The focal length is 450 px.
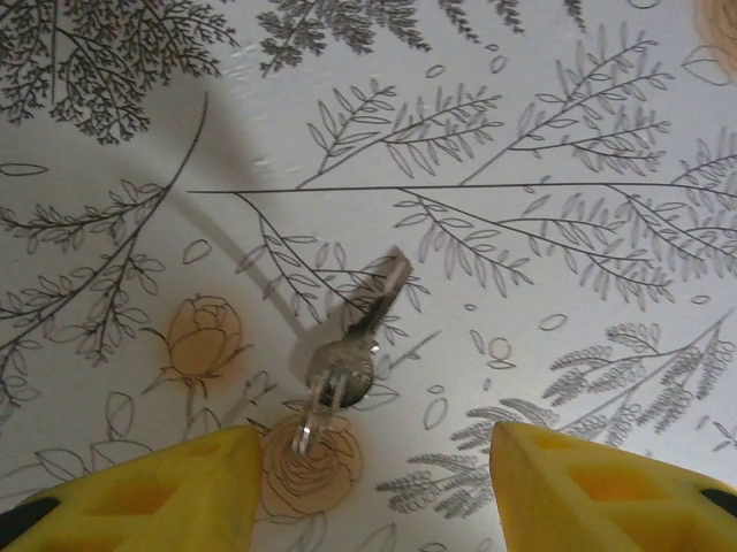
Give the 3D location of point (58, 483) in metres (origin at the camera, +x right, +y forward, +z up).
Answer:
(-0.070, 0.099, -0.046)

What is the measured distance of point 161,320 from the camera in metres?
0.101

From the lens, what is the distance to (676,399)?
12.8 cm

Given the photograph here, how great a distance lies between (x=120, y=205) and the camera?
0.098 m

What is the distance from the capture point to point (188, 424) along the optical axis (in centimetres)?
10.3

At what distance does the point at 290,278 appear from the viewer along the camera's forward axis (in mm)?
106

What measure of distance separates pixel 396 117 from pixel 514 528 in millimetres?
91

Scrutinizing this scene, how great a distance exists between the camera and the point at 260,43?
0.335 ft

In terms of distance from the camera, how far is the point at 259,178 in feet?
0.340

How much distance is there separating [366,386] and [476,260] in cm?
4.2

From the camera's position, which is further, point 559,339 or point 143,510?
point 559,339

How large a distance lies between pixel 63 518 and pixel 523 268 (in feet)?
0.344

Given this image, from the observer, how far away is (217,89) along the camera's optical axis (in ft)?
0.331

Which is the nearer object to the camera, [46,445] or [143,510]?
[143,510]

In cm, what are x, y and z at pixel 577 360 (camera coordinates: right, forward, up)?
(5.6, 12.1, -2.3)

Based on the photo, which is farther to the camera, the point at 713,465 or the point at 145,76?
the point at 713,465

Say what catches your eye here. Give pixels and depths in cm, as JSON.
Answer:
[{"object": "small silver key", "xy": [351, 346], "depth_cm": 11.0}]
